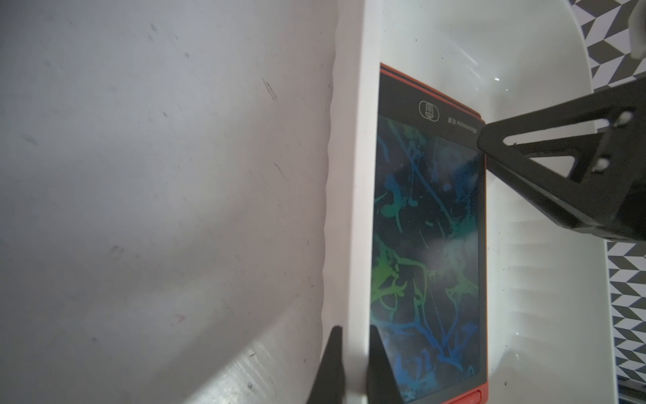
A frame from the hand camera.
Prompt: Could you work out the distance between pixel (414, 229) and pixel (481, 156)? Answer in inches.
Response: 3.1

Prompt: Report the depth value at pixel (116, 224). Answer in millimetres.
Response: 77

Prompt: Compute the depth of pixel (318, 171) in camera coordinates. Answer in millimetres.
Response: 125

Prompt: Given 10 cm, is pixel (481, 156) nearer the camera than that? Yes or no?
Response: No

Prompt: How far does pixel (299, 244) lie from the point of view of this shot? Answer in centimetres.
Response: 11.8

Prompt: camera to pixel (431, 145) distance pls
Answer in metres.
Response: 0.145

